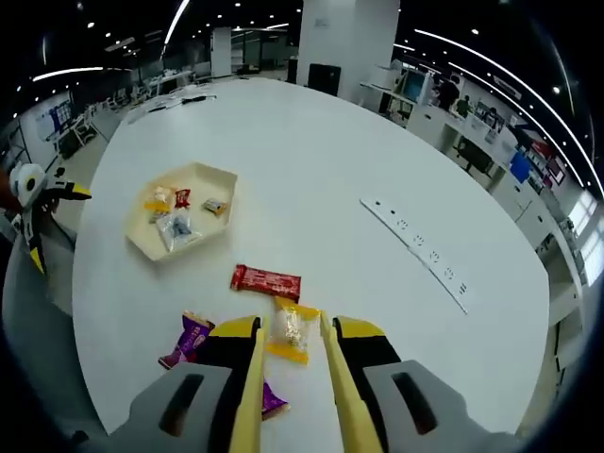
Operator: does the yellow packet located at 289,333 sit closer to the lens than the red bar located at 266,279 does
Write 1 for yes and 0 for no.
Robot: 1
Operator: Which has more distance from the camera: the long white strip located at 419,247 or the spot at 364,299? Reply in plain English.
Robot: The farther one is the long white strip located at 419,247.
Operator: From the camera, how far is the purple packet located at 189,340? Reply in plain English.
Robot: That's 16.5 cm.
Operator: How far back from the lens is the tray located at 223,188? Reply in plain English.
Robot: Roughly 33.4 cm.
Operator: Report the point-to-point distance between the tray located at 223,188 and the spot at 226,167. Reply in plain English.
Robot: roughly 8.5 cm
Operator: How distant is the purple packet located at 189,340 from the long white strip located at 419,247? Reply in plain English.
Robot: Around 36.2 cm.
Operator: Please give distance of the red bar located at 266,279 from the spot at 328,135. Reply in plain English.
Robot: Looks like 47.7 cm.
